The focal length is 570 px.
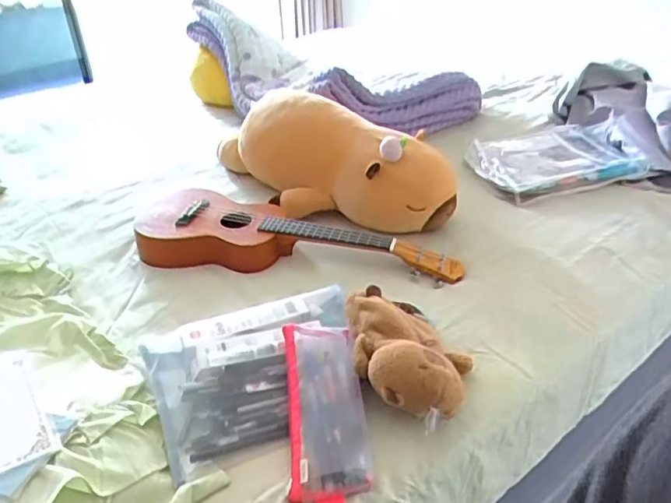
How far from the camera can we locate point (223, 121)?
1768 mm

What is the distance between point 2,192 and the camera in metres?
1.362

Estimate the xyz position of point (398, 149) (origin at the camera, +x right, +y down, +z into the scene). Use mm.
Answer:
(116, -188, 1050)

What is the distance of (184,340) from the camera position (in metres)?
0.805

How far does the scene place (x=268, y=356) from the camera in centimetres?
79.0

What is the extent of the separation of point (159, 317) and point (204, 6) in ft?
4.296

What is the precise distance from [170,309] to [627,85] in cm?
128.5

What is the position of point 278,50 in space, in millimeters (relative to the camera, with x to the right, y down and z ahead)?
(-192, -674, 1895)

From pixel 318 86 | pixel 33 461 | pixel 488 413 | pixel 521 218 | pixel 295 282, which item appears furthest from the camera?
pixel 318 86

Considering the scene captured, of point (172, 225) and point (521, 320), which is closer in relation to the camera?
point (521, 320)

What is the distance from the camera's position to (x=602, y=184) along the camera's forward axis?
1.261 m

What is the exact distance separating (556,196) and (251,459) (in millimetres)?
889

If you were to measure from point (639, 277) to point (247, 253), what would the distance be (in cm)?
71.3

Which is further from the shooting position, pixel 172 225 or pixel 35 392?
pixel 172 225

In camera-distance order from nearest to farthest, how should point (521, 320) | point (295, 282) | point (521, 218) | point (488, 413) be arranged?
point (488, 413) → point (521, 320) → point (295, 282) → point (521, 218)

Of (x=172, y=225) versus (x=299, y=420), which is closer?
(x=299, y=420)

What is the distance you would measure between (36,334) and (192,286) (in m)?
0.260

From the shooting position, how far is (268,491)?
2.127ft

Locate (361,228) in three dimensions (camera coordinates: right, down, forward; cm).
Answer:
(5.5, -4.8, 118.3)

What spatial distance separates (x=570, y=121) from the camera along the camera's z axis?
4.678ft

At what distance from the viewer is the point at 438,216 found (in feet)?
3.597

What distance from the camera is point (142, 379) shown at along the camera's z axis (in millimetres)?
796

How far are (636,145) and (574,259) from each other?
44.1 centimetres
